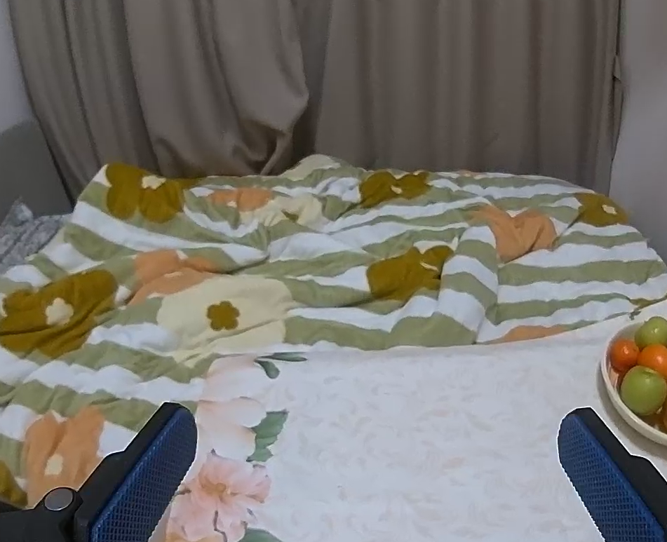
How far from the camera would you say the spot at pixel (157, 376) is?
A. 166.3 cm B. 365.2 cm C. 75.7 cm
C.

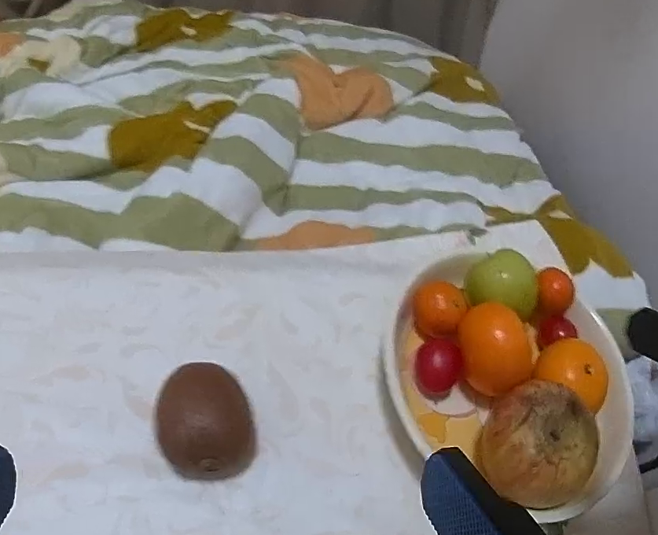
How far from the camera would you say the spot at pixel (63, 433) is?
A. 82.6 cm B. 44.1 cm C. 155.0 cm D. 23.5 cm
D.

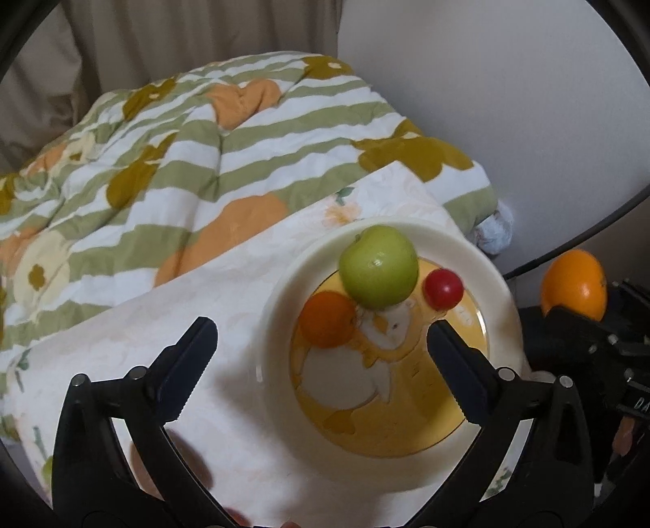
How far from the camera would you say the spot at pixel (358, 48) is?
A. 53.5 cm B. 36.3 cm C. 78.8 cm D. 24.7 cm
C.

